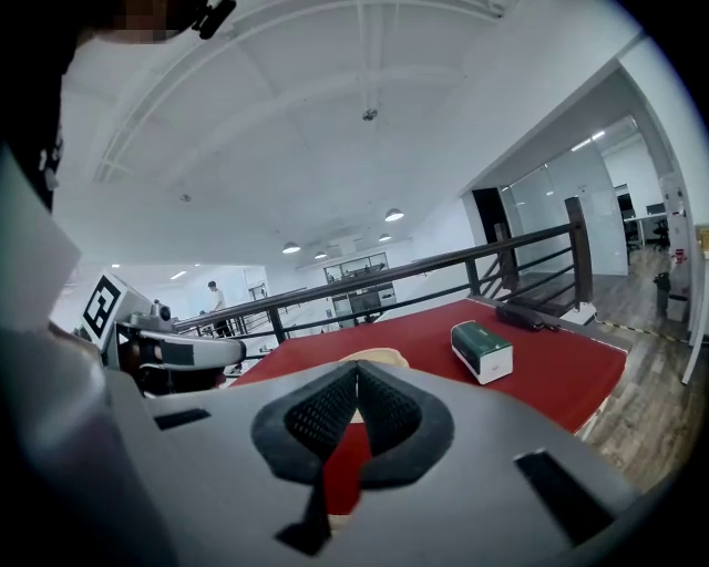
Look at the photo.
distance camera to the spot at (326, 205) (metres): 4.8
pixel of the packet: (482, 349)
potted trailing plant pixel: no potted trailing plant visible
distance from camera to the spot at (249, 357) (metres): 1.2
